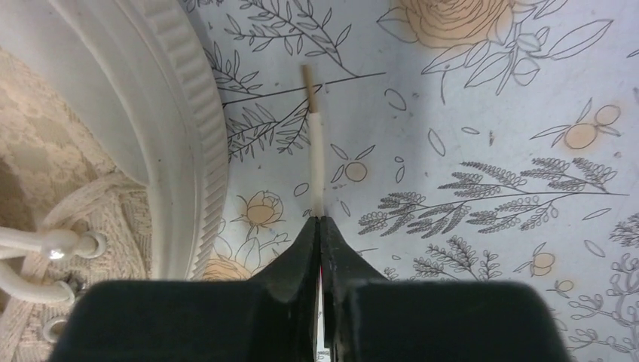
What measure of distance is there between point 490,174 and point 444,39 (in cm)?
5.9

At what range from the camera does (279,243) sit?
159mm

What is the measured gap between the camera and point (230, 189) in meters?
0.149

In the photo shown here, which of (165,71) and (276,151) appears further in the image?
(276,151)

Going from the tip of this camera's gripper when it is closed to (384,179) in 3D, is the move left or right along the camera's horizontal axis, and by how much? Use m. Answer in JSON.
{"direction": "right", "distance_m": 0.028}

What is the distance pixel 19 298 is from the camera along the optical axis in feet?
0.324

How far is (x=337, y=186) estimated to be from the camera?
144mm

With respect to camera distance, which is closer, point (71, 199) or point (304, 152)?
point (71, 199)

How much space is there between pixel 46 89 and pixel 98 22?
0.023m

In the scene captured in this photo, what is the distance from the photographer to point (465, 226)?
0.148 meters

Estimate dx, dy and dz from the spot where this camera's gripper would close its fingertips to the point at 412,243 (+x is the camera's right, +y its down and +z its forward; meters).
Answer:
(0.043, 0.010, 0.004)

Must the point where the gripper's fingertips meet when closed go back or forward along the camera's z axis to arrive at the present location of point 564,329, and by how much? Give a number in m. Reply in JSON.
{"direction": "forward", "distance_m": 0.019}

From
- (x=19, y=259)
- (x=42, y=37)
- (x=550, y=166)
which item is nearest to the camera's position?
(x=42, y=37)

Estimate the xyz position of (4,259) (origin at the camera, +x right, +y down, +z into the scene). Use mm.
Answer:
(-100, 23, 101)

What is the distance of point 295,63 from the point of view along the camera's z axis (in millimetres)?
124

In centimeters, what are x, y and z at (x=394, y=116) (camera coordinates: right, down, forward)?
(2.9, -2.7, 13.0)

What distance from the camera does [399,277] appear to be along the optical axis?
162 mm

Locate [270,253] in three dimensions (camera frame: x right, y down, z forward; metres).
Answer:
(-0.026, 0.034, 0.162)

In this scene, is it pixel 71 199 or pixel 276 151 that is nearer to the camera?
pixel 71 199

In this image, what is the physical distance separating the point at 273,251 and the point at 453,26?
123 millimetres

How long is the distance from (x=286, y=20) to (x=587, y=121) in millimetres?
121

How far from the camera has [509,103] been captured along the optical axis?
12.4 cm

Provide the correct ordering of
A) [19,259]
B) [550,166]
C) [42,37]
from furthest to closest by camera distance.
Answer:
[550,166]
[19,259]
[42,37]

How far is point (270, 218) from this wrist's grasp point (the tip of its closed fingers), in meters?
0.024

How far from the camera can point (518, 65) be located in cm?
11.9

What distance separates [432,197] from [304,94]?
7.1 cm

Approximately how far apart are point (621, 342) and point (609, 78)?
0.141 metres
